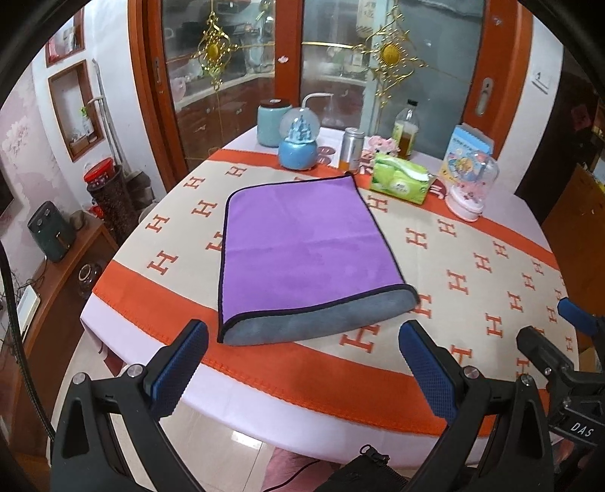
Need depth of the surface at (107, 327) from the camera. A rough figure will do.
approximately 275 millimeters

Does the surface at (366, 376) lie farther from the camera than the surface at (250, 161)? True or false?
false

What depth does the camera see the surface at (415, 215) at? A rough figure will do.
approximately 470 millimeters

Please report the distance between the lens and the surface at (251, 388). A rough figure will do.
approximately 252 millimeters

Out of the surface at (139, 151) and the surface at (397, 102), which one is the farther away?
the surface at (139, 151)

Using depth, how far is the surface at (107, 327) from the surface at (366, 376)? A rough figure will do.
approximately 411 millimeters

